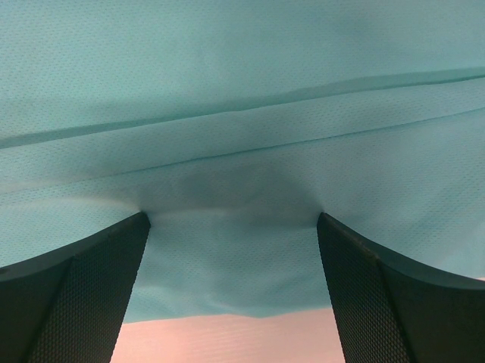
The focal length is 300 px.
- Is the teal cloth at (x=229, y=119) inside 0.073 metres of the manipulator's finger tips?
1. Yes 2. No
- 1
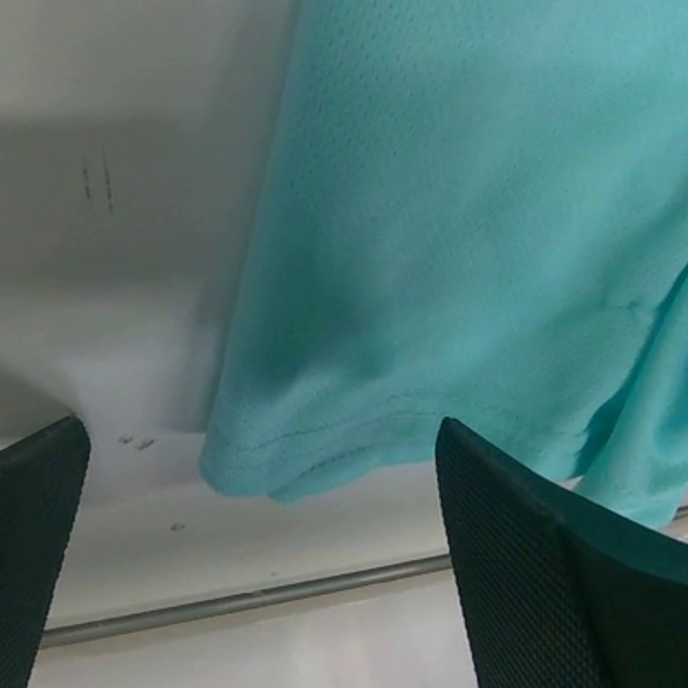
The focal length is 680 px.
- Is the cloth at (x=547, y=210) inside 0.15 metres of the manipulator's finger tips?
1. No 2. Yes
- 2
